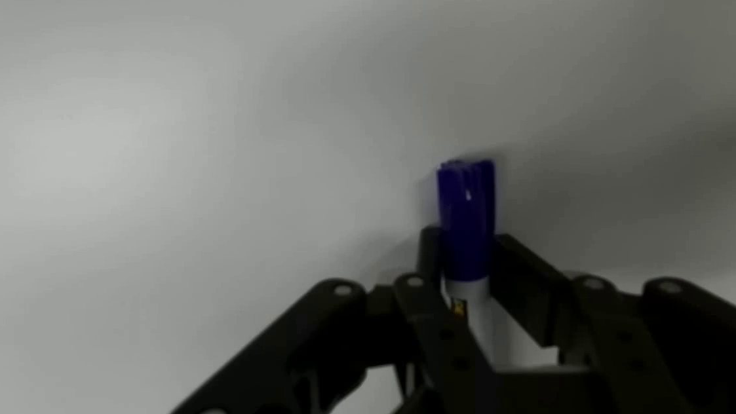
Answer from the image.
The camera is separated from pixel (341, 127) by 16 cm.
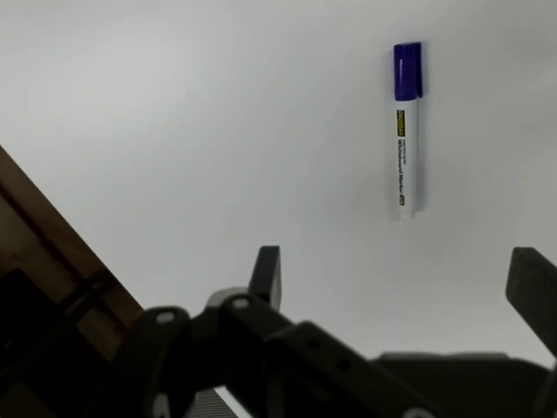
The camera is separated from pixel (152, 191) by 41 cm.
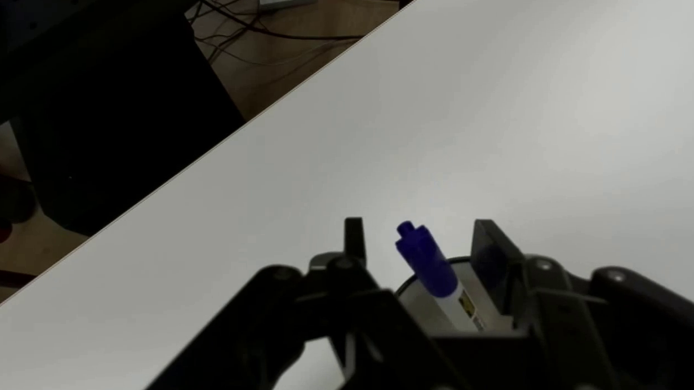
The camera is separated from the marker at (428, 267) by 18 cm.
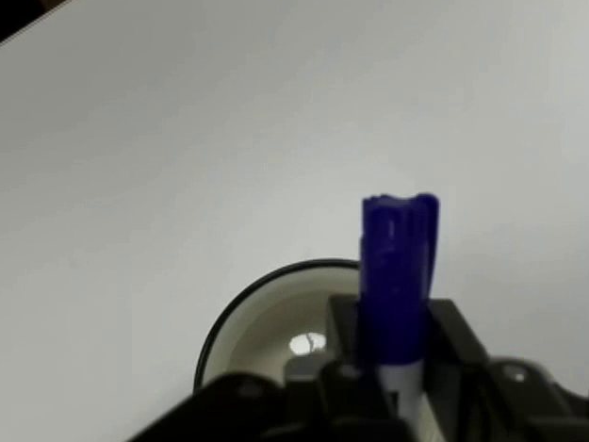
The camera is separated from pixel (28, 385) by 32 cm.
